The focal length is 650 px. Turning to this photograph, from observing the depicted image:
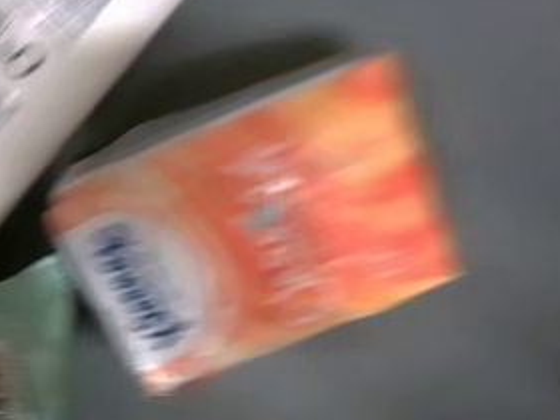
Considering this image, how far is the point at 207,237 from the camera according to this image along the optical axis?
13.6 cm

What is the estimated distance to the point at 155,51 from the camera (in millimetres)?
155

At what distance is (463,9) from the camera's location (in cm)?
16.6

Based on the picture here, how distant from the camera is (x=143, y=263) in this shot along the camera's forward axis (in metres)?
0.13

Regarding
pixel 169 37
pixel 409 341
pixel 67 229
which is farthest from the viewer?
pixel 409 341

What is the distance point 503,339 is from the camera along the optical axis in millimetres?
183

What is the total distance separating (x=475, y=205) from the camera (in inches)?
6.91

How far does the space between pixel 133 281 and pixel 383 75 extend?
66mm

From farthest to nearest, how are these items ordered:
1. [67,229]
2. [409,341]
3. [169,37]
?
[409,341] > [169,37] > [67,229]

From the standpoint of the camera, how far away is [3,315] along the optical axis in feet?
0.45

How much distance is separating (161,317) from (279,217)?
0.03 meters

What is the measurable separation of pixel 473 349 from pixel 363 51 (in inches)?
3.28

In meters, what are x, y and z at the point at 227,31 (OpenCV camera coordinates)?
(-0.013, -0.042, 0.157)

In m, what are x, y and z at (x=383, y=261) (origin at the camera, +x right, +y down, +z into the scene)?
(0.021, 0.011, 0.146)

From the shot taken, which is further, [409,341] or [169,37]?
[409,341]

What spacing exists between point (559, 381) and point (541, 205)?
4.9cm

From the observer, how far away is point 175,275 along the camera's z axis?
5.33 inches

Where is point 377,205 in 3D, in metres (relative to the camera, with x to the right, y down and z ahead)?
(0.020, -0.001, 0.144)

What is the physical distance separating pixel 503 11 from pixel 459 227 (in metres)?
0.05

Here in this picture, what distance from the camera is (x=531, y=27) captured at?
0.559 ft

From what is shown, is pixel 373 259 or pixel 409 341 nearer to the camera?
pixel 373 259

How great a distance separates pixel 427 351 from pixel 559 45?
0.266ft

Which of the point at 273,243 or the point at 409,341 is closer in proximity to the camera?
the point at 273,243
